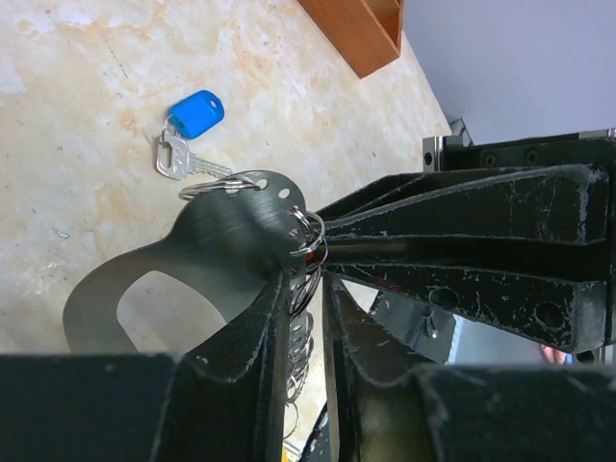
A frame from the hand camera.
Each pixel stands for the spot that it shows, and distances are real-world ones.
Query: Straight-line distance, the point at x=490, y=54 to the point at x=477, y=90? Round it. Say it as you would aloud.
Result: Six centimetres
Query: Please verify whether the lens is less than 9.8 centimetres from the point at x=286, y=218.
Result: Nope
Query: Say the depth of the point at x=42, y=418. Round it. Say it as you would aloud.
Result: Three centimetres
Query: From this vantage point, how far off is the point at x=477, y=90? Round it. Say it as you would aloud.
Result: Sixty-seven centimetres
Query: Let me check the distance from the point at x=6, y=43 to the point at x=69, y=287. Round it. Say it as you would aloud.
Result: Eleven centimetres
